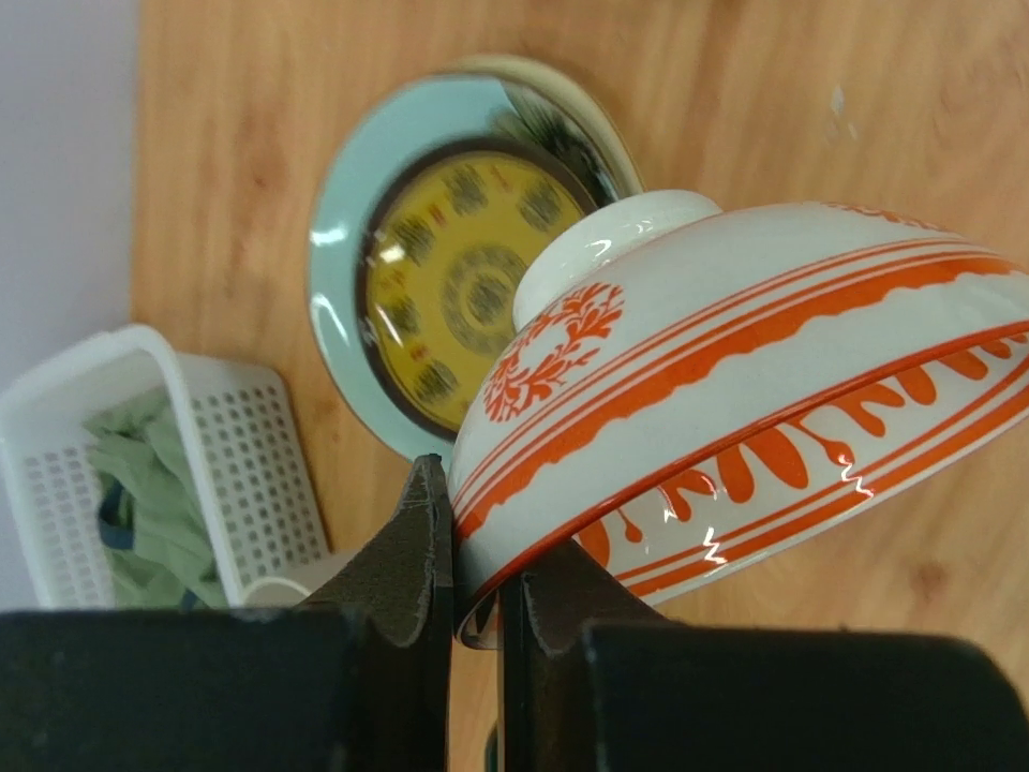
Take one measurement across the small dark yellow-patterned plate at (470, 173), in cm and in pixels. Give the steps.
Actual size ≈ 18.9 cm
Edges: (335, 382), (545, 96)
Apparent size = √((545 − 335)² + (382 − 96)²) = 355 px
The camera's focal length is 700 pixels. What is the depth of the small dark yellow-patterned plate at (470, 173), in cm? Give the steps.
Distance from the camera = focal length × actual size ÷ apparent size = 700 × 18.9 ÷ 355 = 37.3 cm
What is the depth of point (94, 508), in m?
0.559
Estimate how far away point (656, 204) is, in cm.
12.4
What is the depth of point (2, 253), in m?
0.496
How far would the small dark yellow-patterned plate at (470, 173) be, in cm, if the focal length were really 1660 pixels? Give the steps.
Distance from the camera = focal length × actual size ÷ apparent size = 1660 × 18.9 ÷ 355 = 88.4 cm
